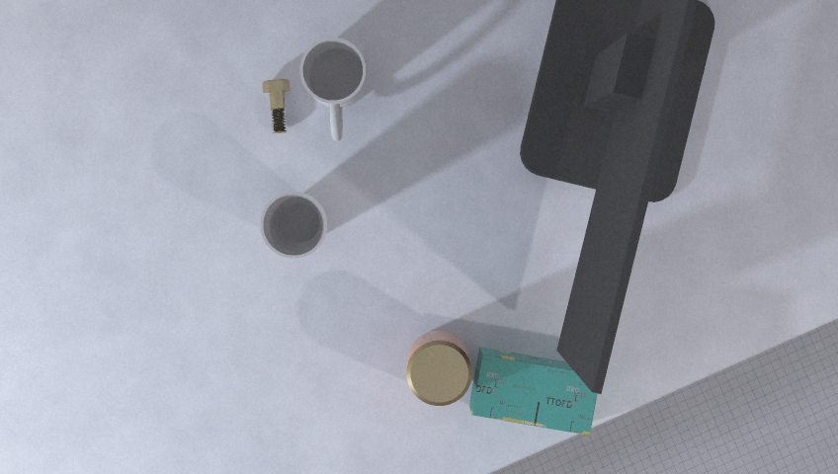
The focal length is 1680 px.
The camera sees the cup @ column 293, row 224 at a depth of 1.79 m.
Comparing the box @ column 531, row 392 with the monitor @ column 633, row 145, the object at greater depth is the box.
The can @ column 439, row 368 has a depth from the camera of 1.68 m.
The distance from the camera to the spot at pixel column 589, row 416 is 1.73 m.
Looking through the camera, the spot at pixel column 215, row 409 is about 1.80 m away.
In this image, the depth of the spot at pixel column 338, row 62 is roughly 1.79 m.
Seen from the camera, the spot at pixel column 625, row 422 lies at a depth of 2.49 m.
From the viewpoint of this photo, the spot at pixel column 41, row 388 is 1.80 m away.
